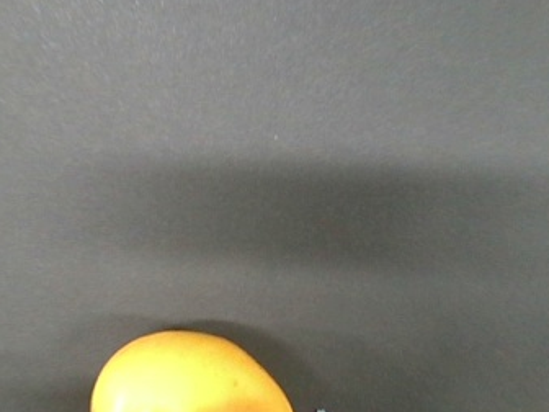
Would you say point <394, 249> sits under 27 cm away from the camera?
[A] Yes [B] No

A

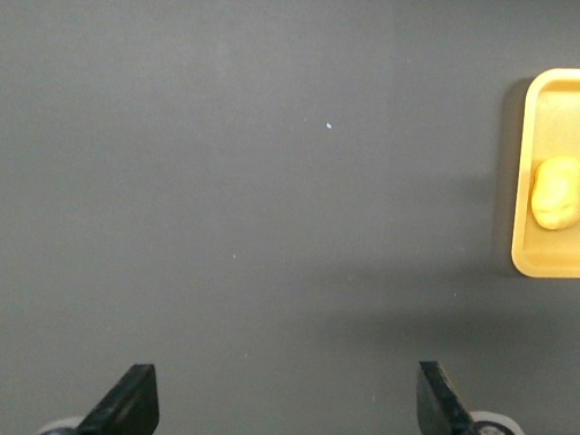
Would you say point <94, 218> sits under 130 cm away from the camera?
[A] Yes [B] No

A

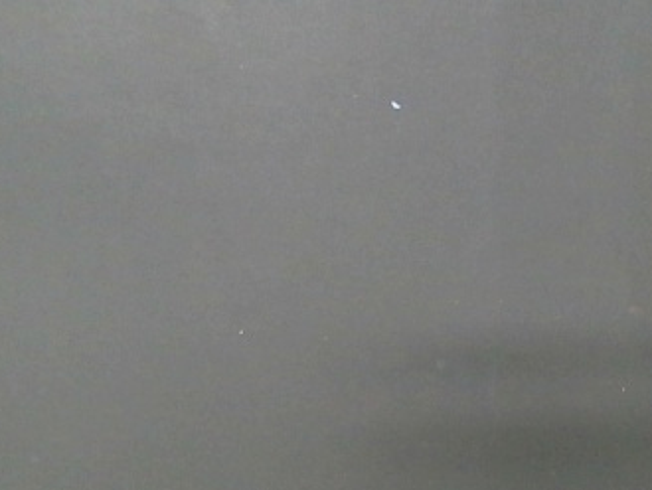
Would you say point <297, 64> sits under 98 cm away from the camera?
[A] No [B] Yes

B

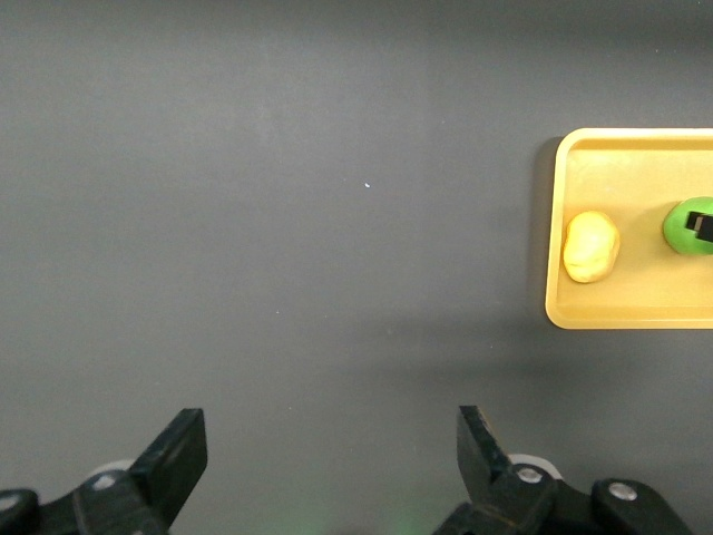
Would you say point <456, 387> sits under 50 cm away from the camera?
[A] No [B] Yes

A

